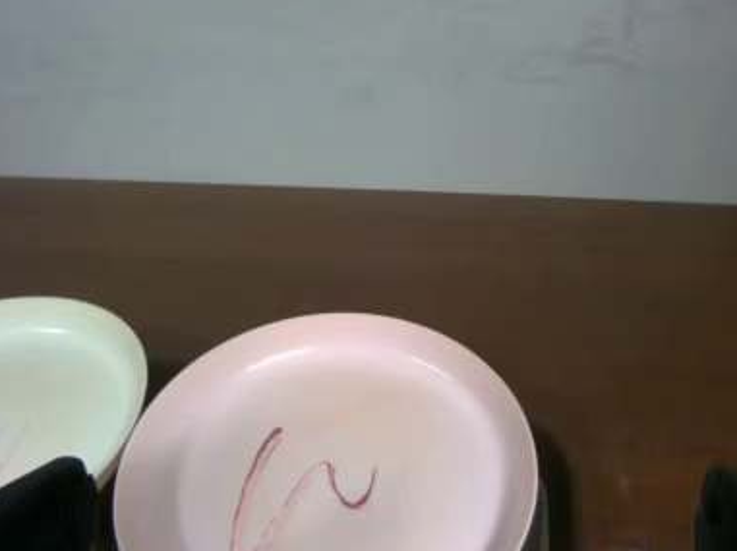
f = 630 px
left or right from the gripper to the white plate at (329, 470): left
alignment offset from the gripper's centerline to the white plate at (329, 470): left: 2.9 centimeters, down: 13.9 centimeters
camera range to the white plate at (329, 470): 29.2 centimeters
